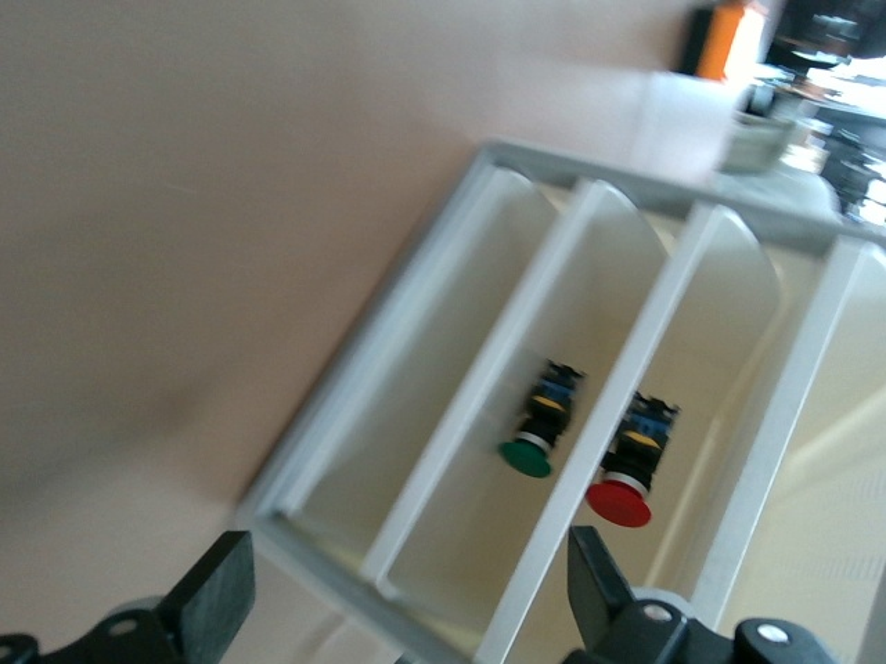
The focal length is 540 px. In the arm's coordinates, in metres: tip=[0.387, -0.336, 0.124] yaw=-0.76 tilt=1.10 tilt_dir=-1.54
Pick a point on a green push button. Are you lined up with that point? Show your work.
Green push button: pixel (555, 415)
Spot straight below the gripper: (160, 362)
Error right in the picture: about 0.167 m
Error up in the picture: about -0.128 m
Picture right, in the arm's axes = (cos(yaw), sin(yaw)) = (cos(-0.76), sin(-0.76)) = (0.725, -0.689)
Picture up, in the arm's axes = (-sin(yaw), cos(yaw)) = (0.689, 0.725)
Move = error right * picture right + error up * picture up = 0.167 * (0.725, -0.689) + (-0.128) * (0.689, 0.725) = (0.033, -0.208) m
Target = tip + move = (0.387, -0.336) + (0.033, -0.208) = (0.420, -0.544) m
Length of the move = sqrt(0.033^2 + (-0.208)^2) = 0.211 m
Lined up (within 0.02 m)? 0.211 >= 0.02, so no
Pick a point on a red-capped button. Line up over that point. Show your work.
Red-capped button: pixel (630, 469)
Spot straight below the gripper: (160, 362)
Error right in the picture: about 0.144 m
Error up in the picture: about -0.112 m
Picture right, in the arm's axes = (cos(yaw), sin(yaw)) = (cos(-0.76), sin(-0.76)) = (0.725, -0.689)
Picture up, in the arm's axes = (-sin(yaw), cos(yaw)) = (0.689, 0.725)
Move = error right * picture right + error up * picture up = 0.144 * (0.725, -0.689) + (-0.112) * (0.689, 0.725) = (0.027, -0.180) m
Target = tip + move = (0.387, -0.336) + (0.027, -0.180) = (0.414, -0.516) m
Length of the move = sqrt(0.027^2 + (-0.180)^2) = 0.182 m
Lined up before moving (within 0.02 m)? 0.182 >= 0.02, so no
